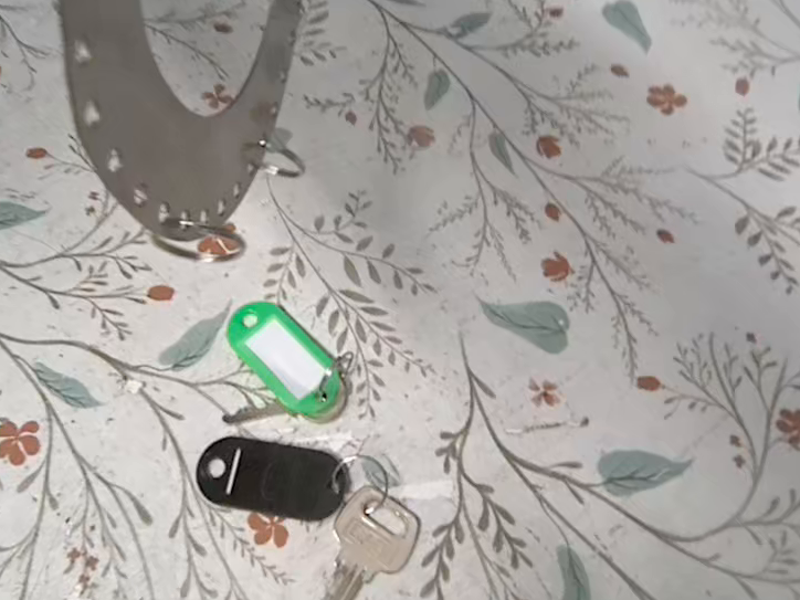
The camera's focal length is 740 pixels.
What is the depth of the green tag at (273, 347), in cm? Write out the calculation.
Physical span ≈ 5.1 cm
Opposite edges: (237, 311), (336, 410)
Apparent span = √((336 − 237)² + (410 − 311)²) = 140 px
Depth = focal length × physical span ÷ apparent span = 740 × 5.1 ÷ 140 = 27.0 cm
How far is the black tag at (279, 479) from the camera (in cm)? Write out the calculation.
Physical span ≈ 4.9 cm
Opposite edges: (196, 466), (345, 490)
Apparent span = √((345 − 196)² + (490 − 466)²) = 151 px
Depth = focal length × physical span ÷ apparent span = 740 × 4.9 ÷ 151 = 24.0 cm
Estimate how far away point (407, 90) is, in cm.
32.2
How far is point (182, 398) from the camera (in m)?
0.254
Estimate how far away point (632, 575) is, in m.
0.233
